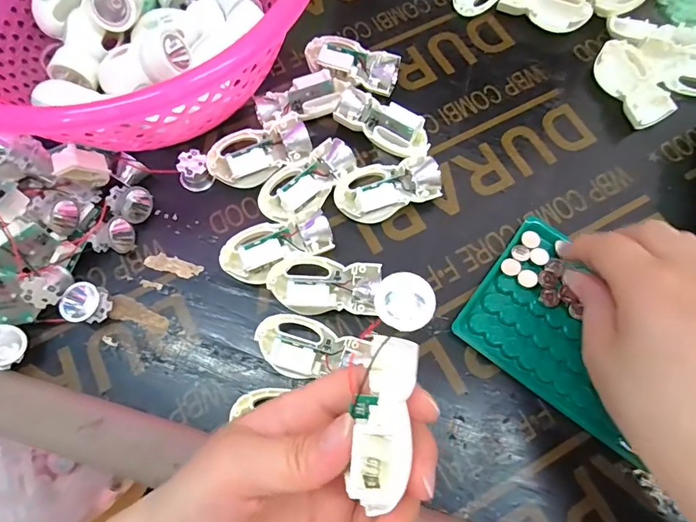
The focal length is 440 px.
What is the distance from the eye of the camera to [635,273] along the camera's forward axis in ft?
0.64

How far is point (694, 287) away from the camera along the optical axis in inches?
7.08

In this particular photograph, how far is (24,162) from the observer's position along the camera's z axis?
0.823 ft

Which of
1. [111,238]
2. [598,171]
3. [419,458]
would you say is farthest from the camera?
[598,171]

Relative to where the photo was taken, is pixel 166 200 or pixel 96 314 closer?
pixel 96 314

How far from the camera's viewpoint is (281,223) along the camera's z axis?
10.80 inches

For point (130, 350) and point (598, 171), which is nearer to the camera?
point (130, 350)

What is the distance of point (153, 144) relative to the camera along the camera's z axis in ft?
0.89

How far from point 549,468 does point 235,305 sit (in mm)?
202

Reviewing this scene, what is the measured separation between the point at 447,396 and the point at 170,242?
0.644 feet

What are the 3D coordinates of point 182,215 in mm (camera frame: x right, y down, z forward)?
(-109, -30, 292)

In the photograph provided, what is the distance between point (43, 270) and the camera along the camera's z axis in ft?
0.83

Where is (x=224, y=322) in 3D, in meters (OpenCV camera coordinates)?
(-0.075, 0.037, 0.268)

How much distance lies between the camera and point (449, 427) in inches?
9.79

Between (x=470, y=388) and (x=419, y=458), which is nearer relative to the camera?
(x=419, y=458)

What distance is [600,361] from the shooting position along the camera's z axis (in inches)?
7.84

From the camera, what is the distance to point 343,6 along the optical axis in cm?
35.3

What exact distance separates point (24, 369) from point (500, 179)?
1.045 ft

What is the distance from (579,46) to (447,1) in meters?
0.11

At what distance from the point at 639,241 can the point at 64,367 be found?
1.032ft

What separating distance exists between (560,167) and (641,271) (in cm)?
13.3

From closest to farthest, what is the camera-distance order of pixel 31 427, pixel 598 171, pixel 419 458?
pixel 419 458, pixel 31 427, pixel 598 171

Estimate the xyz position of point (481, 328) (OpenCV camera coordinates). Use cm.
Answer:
(8.0, 4.1, 26.5)
